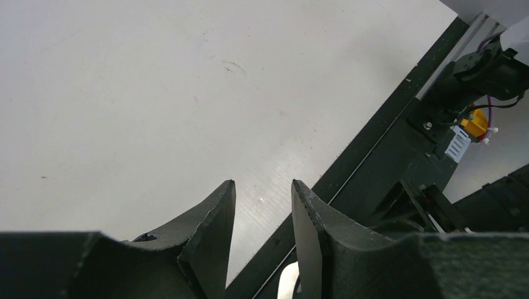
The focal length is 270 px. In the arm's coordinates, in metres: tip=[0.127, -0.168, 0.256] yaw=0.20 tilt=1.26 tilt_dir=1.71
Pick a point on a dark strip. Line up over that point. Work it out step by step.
Dark strip: pixel (245, 286)
Where the gripper would land: (237, 229)
Error right in the picture ≈ 0.013 m
Error up in the picture ≈ -0.071 m
Picture right, in the arm's axes = (cos(yaw), sin(yaw)) = (cos(0.20), sin(0.20)) = (0.980, 0.199)
Picture up, in the arm's axes = (-sin(yaw), cos(yaw)) = (-0.199, 0.980)
Move = error right × picture right + error up × picture up = 0.013 × (0.980, 0.199) + (-0.071) × (-0.199, 0.980) = (0.027, -0.067) m
New position = tip + move = (0.127, -0.168) + (0.027, -0.067) = (0.154, -0.235) m
Length of the move = √(0.027² + (-0.067)²) = 0.072 m
Lined up before the move (within 0.02 m)? 0.072 ≥ 0.02, so no
